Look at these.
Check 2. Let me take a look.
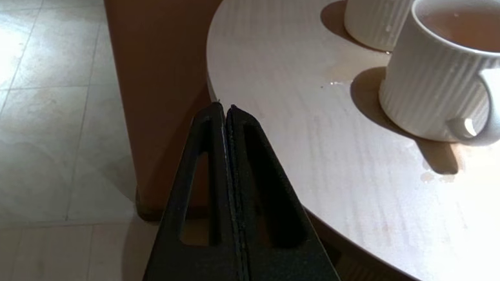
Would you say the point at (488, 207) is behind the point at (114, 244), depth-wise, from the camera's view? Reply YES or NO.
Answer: NO
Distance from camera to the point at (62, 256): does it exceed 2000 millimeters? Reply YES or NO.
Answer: NO
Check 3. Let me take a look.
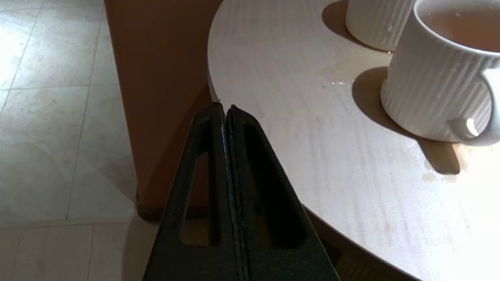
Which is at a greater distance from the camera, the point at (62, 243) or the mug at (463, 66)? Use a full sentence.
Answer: Ranking the point at (62, 243) and the mug at (463, 66) by depth, the farther comes out as the point at (62, 243).
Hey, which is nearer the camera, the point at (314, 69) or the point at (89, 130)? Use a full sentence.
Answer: In this photo, of the point at (314, 69) and the point at (89, 130), the one closer to the camera is the point at (314, 69).
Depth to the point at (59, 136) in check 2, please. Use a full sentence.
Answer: From the look of it, the point at (59, 136) in check 2 is 1352 millimeters from the camera.
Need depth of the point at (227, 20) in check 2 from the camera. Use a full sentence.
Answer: The camera sees the point at (227, 20) in check 2 at a depth of 485 millimeters.
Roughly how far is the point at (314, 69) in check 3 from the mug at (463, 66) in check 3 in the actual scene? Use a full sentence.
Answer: The mug at (463, 66) in check 3 lies at a distance from the point at (314, 69) in check 3 of about 149 millimeters.
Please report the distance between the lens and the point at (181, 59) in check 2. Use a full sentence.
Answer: The point at (181, 59) in check 2 is at a depth of 786 millimeters.
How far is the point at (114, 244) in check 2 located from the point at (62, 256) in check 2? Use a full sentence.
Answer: As the crow flies, the point at (114, 244) in check 2 to the point at (62, 256) in check 2 is 142 millimeters.
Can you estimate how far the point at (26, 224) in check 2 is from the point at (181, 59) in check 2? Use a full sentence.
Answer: The point at (181, 59) in check 2 and the point at (26, 224) in check 2 sit about 734 millimeters from each other.
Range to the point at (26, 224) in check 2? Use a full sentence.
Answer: The distance between the lens and the point at (26, 224) in check 2 is 1125 millimeters.
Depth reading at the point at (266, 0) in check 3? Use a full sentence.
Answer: Measured from the camera, the point at (266, 0) in check 3 is 522 millimeters away.
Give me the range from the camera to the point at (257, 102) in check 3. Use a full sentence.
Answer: The camera's distance to the point at (257, 102) in check 3 comes out to 393 millimeters.
